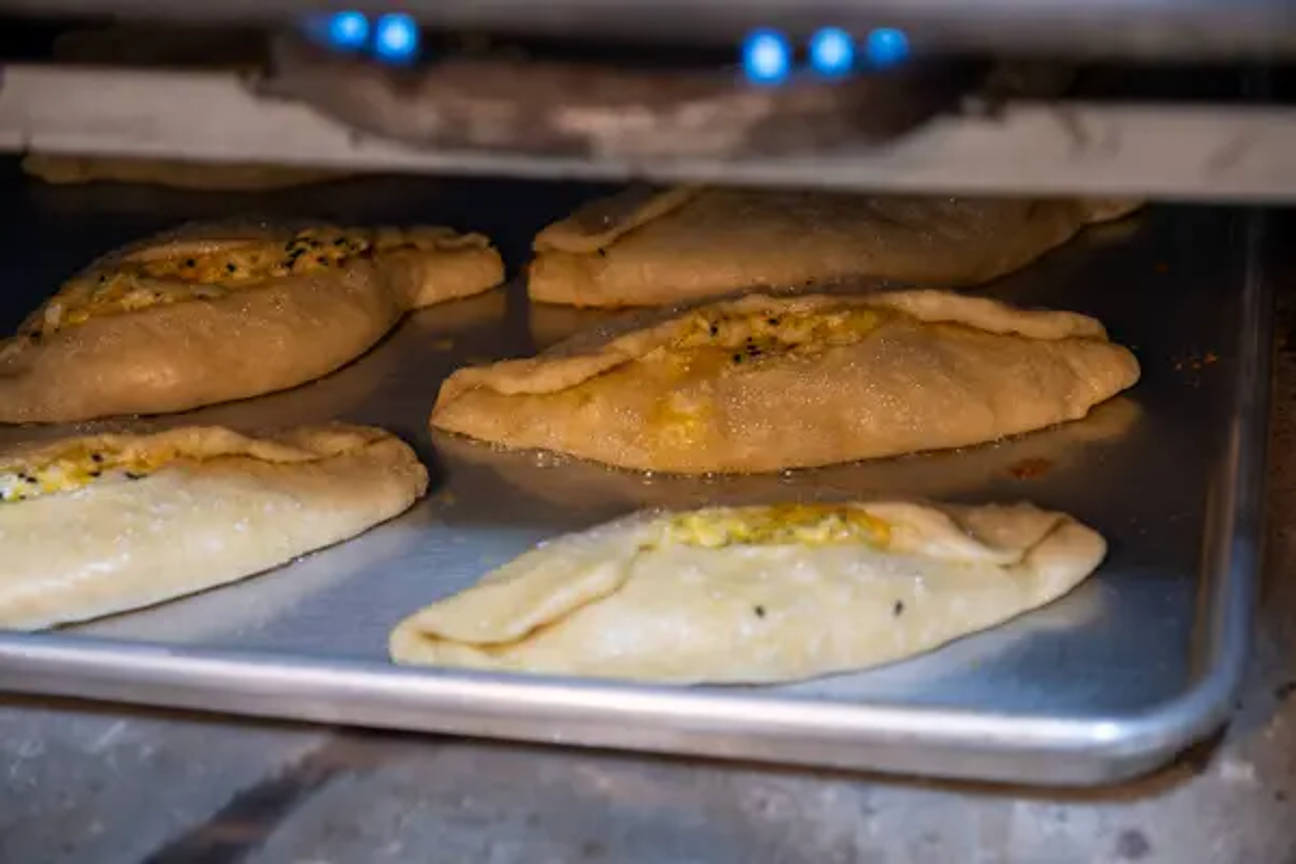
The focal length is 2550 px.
Of the two, the folded dough near (795, 383) and the pale unbaked dough pastry near (754, 595), which is closest to the camera? Return JSON.
Answer: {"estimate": "pale unbaked dough pastry"}
how long the pale unbaked dough pastry near (754, 595) is? (Unit: centimeters) Return JSON.
Answer: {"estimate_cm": 18.8}
